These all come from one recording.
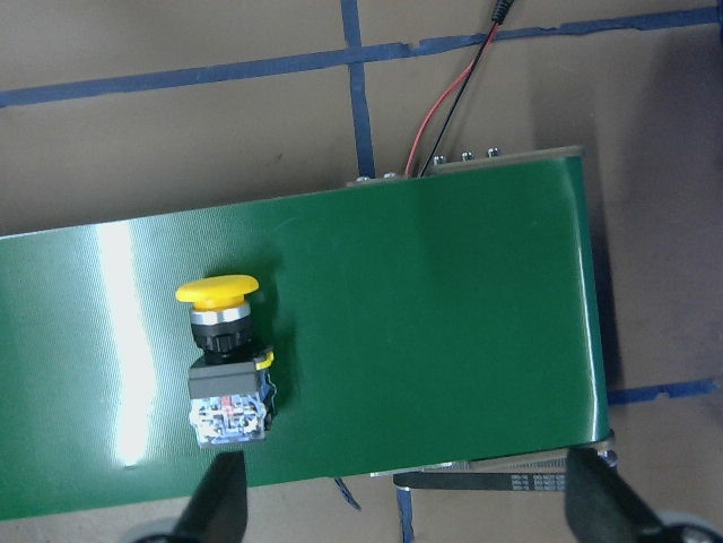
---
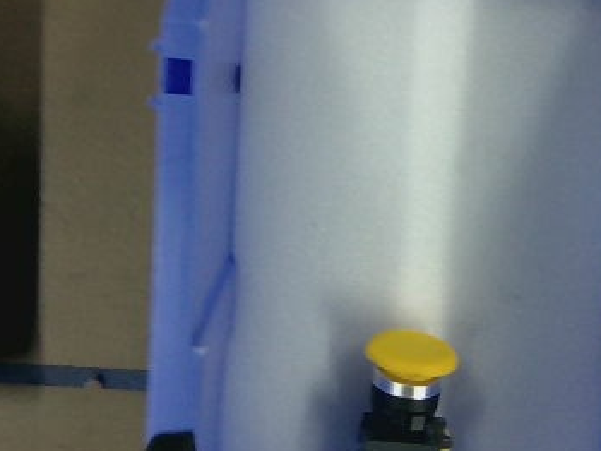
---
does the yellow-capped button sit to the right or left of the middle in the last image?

right

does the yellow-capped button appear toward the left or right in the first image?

left

